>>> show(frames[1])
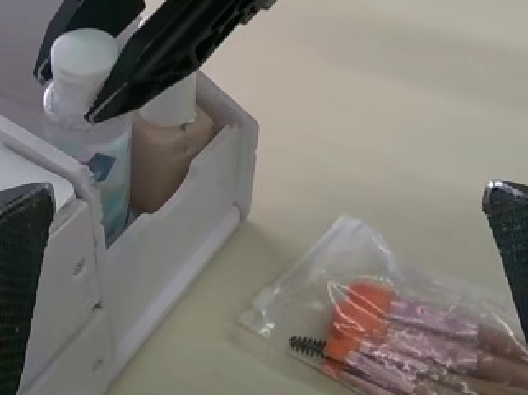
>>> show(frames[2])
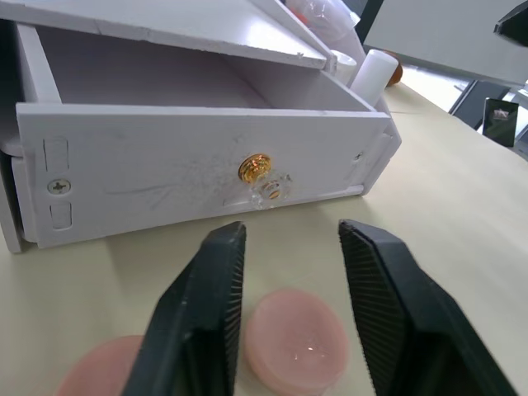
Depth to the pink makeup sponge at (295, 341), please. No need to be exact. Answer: That's 0.17 m.
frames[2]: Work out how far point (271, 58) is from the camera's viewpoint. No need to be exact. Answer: Estimated at 0.17 m.
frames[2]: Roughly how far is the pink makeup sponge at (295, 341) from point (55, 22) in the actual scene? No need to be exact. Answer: Estimated: 0.17 m.
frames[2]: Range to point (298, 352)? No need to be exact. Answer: That's 0.16 m.
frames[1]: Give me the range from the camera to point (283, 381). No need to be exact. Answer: Point (283, 381) sits about 0.28 m away.
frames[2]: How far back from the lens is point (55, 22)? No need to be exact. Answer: The camera is 0.12 m from point (55, 22).
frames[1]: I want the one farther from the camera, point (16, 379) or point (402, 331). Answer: Point (402, 331) lies farther out.
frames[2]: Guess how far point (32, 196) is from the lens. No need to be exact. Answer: Somewhere near 0.11 m.
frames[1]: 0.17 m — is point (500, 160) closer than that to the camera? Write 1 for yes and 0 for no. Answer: 0
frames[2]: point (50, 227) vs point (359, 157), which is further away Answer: Point (359, 157) is the farther one.
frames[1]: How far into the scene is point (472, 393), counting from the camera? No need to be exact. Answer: Somewhere near 0.28 m.
